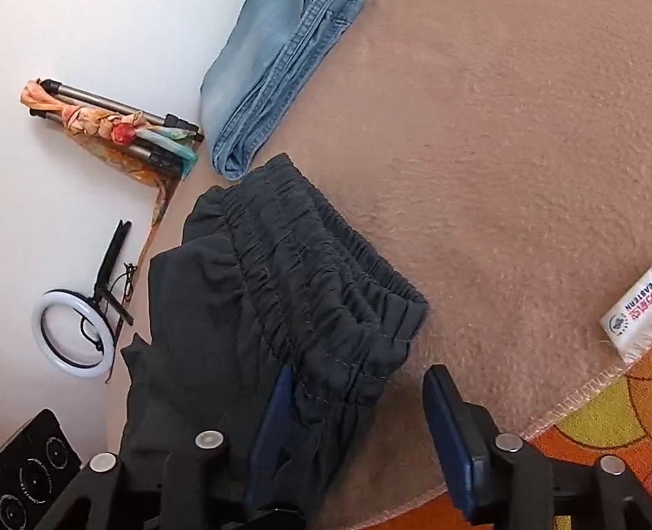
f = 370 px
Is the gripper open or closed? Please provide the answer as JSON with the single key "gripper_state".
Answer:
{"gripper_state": "open"}
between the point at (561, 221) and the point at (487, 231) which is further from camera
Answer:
The point at (487, 231).
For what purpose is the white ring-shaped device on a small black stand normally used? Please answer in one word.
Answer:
Lighting
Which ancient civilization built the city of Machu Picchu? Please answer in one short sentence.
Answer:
Machu Picchu was built by the Inca civilization.
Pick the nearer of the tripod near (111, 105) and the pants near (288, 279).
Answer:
the pants
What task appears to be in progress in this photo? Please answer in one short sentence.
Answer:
The gripper appears to be handling or folding clothes.
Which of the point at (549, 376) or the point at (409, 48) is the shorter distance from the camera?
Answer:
Going with the point at (549, 376).
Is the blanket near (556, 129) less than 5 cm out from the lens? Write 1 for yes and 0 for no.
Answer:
0
